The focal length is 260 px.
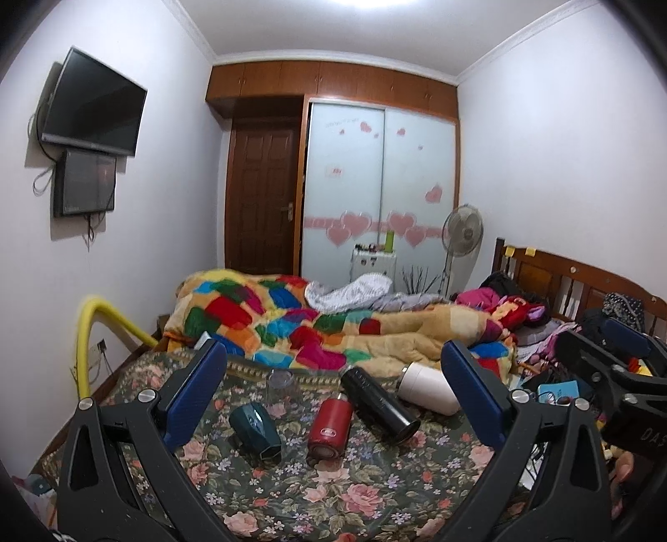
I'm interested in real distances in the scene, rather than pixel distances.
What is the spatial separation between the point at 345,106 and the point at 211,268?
7.215ft

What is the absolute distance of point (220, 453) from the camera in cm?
31.6

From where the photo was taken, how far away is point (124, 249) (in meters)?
1.143

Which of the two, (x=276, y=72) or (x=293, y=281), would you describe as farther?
(x=276, y=72)

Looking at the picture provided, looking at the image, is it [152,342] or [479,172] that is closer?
[152,342]

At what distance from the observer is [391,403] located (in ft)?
1.322

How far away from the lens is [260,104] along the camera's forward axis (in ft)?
6.944

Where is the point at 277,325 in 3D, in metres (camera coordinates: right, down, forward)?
(-0.222, 0.220, 0.965)

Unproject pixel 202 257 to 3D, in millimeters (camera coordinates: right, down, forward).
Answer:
(-1357, -115, 2400)

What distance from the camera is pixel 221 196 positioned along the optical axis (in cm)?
267.3

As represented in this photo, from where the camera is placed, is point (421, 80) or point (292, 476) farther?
point (421, 80)

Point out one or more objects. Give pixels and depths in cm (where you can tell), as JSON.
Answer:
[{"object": "white flask", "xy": [429, 392], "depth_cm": 42.6}, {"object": "floral cloth", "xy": [334, 480], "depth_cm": 29.5}, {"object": "clear glass", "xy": [279, 382]}, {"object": "colourful quilt", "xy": [292, 321], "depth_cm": 98.8}, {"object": "yellow pipe", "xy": [84, 335]}, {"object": "red flask", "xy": [329, 425], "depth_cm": 35.4}]

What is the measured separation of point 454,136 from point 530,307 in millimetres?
1920

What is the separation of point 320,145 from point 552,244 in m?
1.973

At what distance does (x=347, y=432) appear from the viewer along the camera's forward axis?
0.368 meters

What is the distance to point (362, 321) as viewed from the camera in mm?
966

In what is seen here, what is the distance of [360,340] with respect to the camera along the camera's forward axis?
0.875 meters

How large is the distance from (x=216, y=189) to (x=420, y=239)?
224.6 cm
